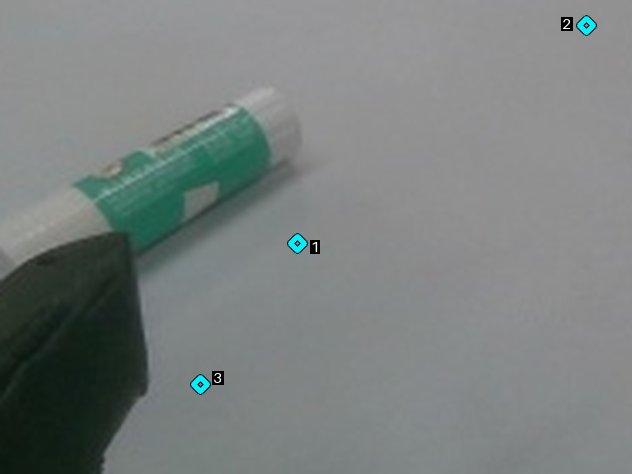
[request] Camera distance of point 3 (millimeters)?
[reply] 187 mm
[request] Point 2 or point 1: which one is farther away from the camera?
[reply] Point 2
